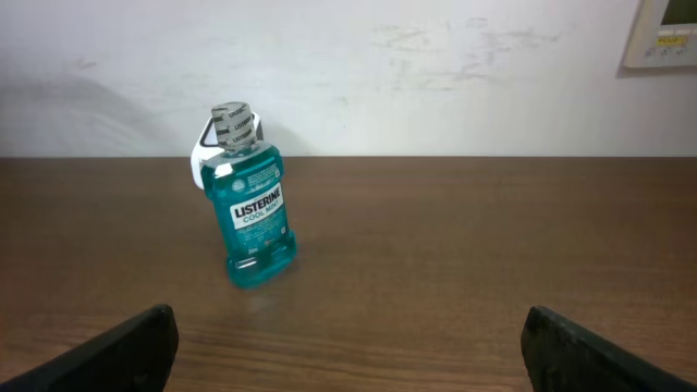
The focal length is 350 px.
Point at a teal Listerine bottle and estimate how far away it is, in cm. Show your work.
Position in the image: (243, 172)
Endpoints: (227, 104), (267, 280)
Size in pixels = √((267 - 227)² + (280 - 104)²) = 180 px
Real size ≈ 17.4 cm
Depth = focal length × real size / size in pixels = 350 × 17.4 / 180 = 33.8 cm
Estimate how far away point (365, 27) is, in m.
0.539
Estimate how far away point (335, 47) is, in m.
0.558
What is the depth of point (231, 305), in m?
0.336
